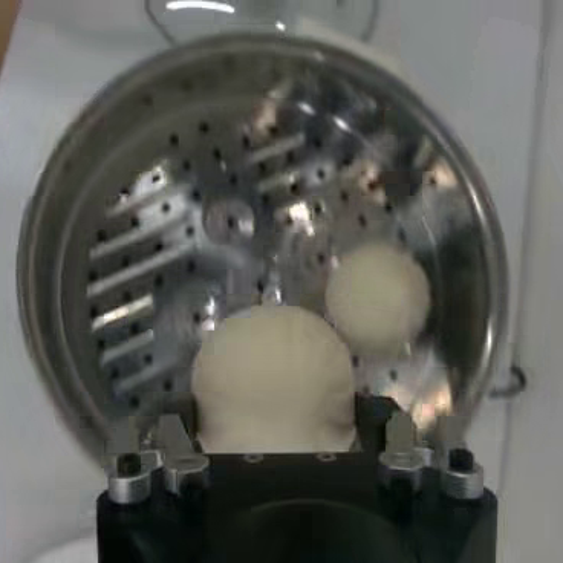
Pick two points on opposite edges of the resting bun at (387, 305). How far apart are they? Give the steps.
Real size ≈ 7.2 cm
Endpoints: (329, 277), (425, 324)
Size in pixels = √((425 − 329)² + (324 − 277)²) = 107 px
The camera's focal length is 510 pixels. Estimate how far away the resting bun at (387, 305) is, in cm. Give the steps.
Distance = focal length × real size ÷ size in pixels = 510 × 7.2 ÷ 107 = 34.3 cm
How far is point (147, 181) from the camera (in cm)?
36.5
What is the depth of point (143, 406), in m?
0.344
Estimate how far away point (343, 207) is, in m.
0.381
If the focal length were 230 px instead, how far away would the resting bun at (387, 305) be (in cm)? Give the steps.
Distance = focal length × real size ÷ size in pixels = 230 × 7.2 ÷ 107 = 15.5 cm
